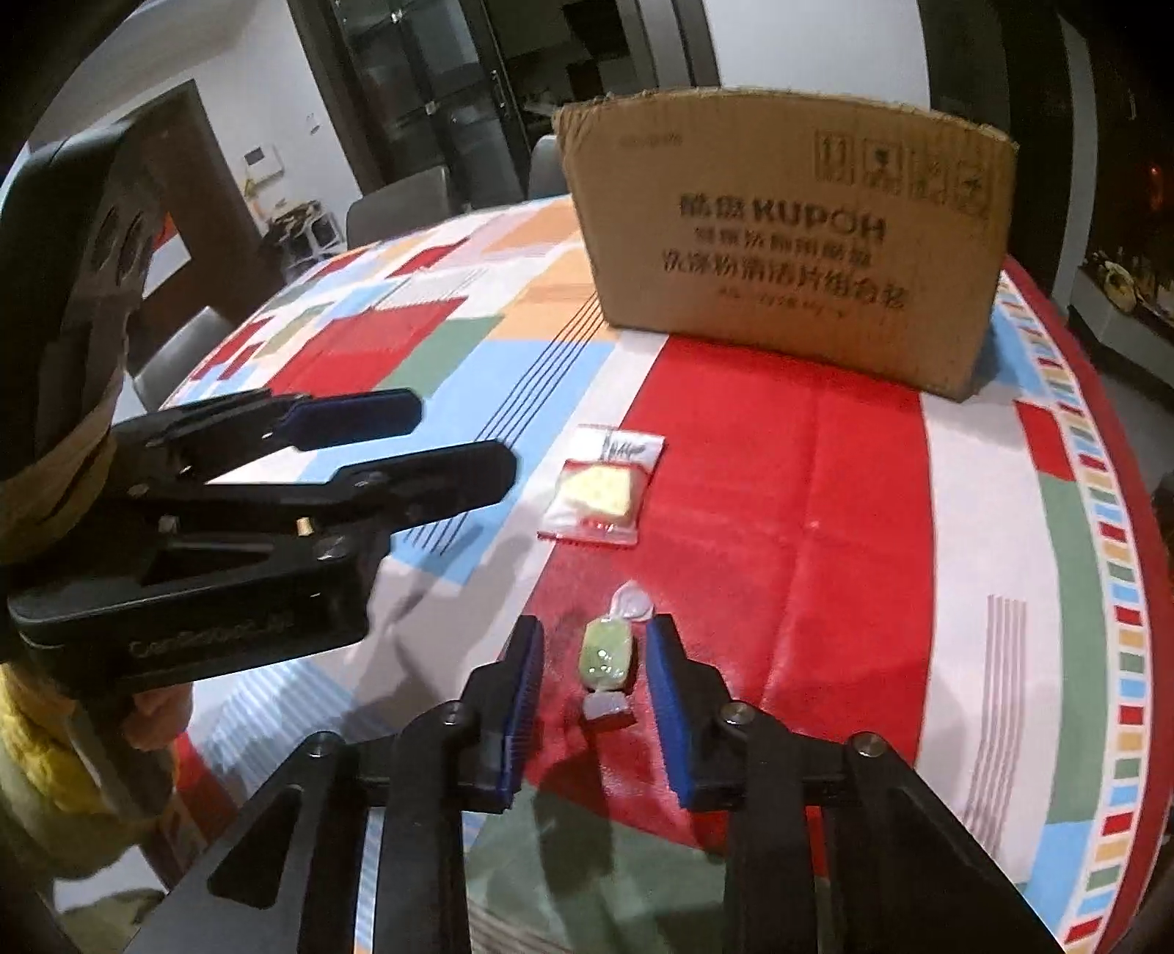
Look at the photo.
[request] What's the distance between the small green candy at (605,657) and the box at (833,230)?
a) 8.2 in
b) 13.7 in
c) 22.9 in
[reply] a)
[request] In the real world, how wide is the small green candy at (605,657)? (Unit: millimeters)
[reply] 16 mm.
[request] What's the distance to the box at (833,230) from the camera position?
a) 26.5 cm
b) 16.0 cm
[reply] b)
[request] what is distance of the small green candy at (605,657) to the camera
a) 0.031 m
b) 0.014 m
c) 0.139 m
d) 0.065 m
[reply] c)
